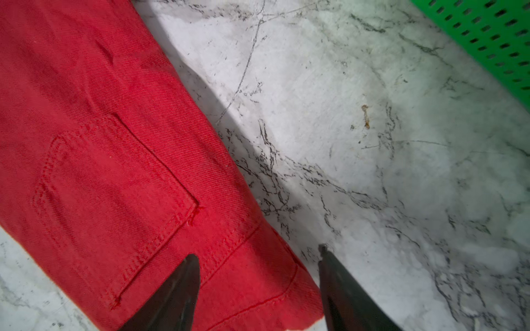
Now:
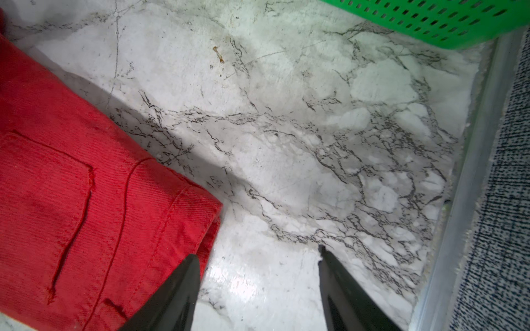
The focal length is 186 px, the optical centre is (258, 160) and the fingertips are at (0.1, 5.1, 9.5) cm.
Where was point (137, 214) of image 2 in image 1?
[233, 275]
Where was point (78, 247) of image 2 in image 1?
[155, 268]
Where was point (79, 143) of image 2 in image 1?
[191, 170]
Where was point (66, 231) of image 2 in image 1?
[147, 248]
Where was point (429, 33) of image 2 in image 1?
out of view
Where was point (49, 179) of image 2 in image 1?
[142, 185]
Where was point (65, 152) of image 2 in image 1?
[170, 168]
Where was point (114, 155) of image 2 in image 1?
[231, 206]
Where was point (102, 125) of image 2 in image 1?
[220, 158]
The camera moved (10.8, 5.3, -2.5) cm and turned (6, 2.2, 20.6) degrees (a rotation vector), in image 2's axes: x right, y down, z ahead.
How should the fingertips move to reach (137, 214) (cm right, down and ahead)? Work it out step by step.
In image 1: (233, 275)
Lens distortion: small
Corrected for the turn = (233, 275) rotated by (-6, -2.2, -20.6) degrees = (273, 307)
Parallax in x = 273 - 137 = 136 px
Pixels from centre = 273 - 258 = 15 px
Depth = (focal length * move right - pixels from centre * move ahead) / parallax = (186 * 10.8 - 15 * (-2.5)) / 136 = (2008.8 - (-37.5)) / 136 = 2046.3 / 136 = 15.0 cm
Right of the camera: about -9.8 cm
Down from the camera: about 4.1 cm
From the fingertips = (right, down, depth) - fingertips = (-9.8, 4.1, 15.0) - (0.1, 5.1, 9.5) = (-9.9, -1.0, 5.5) cm
Would the fingertips close on that exact spot? no
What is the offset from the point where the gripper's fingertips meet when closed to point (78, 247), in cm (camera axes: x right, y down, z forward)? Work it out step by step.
In image 1: (155, 268)
Lens distortion: small
Corrected for the turn = (155, 268) rotated by (-6, -2.2, -20.6) degrees = (190, 333)
Parallax in x = 190 - 78 = 112 px
Pixels from centre = 190 - 258 = -68 px
Depth = (focal length * move right - pixels from centre * move ahead) / parallax = (186 * 10.8 - (-68) * (-2.5)) / 112 = (2008.8 - 170) / 112 = 1838.8 / 112 = 16.4 cm
Right of the camera: about -15.9 cm
Down from the camera: about 7.2 cm
From the fingertips = (right, down, depth) - fingertips = (-15.9, 7.2, 16.4) - (0.1, 5.1, 9.5) = (-16.0, 2.1, 6.9) cm
Would the fingertips close on that exact spot? no
